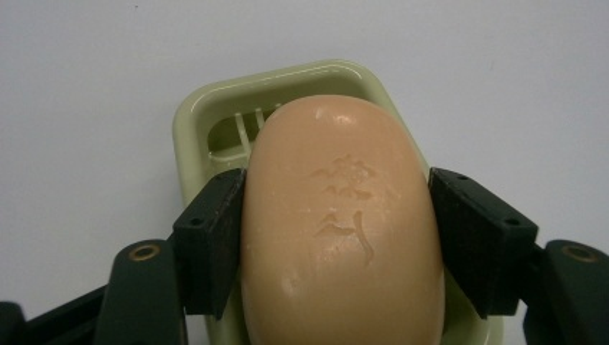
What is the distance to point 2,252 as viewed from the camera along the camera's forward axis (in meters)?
0.122

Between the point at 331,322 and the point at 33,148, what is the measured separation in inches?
6.15

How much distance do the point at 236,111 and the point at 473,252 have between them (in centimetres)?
9.8

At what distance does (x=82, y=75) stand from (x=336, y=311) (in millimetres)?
175

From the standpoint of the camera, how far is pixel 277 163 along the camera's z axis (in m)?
0.085

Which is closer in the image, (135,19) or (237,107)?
(237,107)

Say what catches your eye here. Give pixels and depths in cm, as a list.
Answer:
- soap dish (194, 121): 11.7 cm

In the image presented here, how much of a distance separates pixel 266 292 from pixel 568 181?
0.519 ft

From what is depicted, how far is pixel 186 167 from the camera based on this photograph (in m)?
0.107

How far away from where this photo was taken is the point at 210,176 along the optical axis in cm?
11.4

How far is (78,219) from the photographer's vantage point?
0.129 meters

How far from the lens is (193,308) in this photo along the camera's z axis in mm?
70

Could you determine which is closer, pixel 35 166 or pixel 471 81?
pixel 35 166

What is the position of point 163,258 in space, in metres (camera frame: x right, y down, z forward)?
(-0.029, 0.017, 0.063)

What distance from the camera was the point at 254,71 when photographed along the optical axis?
0.169 metres

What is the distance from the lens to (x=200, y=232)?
6.5cm

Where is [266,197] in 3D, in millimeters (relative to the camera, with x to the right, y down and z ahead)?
(-10, 6, 81)
